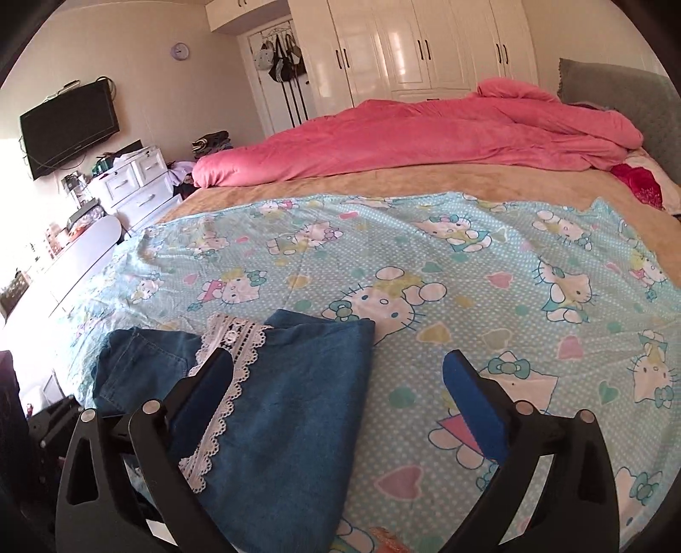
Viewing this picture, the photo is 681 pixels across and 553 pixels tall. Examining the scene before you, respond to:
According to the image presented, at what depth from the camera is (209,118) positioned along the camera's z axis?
6.781 ft

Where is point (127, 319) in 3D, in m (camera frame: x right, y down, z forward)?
(-0.383, 0.071, 0.357)

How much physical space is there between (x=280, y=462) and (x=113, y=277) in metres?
0.67

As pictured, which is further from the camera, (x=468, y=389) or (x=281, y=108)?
(x=281, y=108)

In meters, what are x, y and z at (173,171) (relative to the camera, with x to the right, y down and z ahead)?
(-1.174, -0.776, 1.479)

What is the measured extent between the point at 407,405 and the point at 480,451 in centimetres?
7.2

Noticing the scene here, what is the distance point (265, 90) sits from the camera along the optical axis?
104.49 inches

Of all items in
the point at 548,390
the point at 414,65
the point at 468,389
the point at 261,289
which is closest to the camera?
the point at 468,389

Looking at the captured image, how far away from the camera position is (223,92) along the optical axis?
2166mm

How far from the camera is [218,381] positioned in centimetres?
9.4

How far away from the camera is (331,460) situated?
0.16 meters

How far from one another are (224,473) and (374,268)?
285mm

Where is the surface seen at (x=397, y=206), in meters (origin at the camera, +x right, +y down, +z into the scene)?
(0.109, -0.135, 0.454)

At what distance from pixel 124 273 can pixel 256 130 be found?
312.2 cm

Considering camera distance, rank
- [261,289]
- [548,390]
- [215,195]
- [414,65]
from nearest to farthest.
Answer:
1. [548,390]
2. [261,289]
3. [215,195]
4. [414,65]

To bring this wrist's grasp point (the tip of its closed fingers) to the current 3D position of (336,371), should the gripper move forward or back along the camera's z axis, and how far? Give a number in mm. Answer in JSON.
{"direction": "forward", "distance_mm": 89}

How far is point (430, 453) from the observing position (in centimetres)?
14.7

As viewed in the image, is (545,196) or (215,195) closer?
(545,196)

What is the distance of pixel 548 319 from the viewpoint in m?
0.20

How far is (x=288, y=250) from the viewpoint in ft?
1.35

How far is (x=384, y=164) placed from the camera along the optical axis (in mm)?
652

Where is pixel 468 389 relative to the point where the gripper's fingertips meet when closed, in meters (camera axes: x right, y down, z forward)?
(0.048, 0.004, -0.046)

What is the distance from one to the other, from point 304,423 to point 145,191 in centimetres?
177.4

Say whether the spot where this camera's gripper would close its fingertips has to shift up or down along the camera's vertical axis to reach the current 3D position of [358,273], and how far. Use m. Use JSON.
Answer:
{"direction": "up", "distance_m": 0.045}

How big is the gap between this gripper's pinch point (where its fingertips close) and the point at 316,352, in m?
0.12

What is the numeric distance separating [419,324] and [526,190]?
46.9cm

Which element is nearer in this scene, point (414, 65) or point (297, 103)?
point (414, 65)
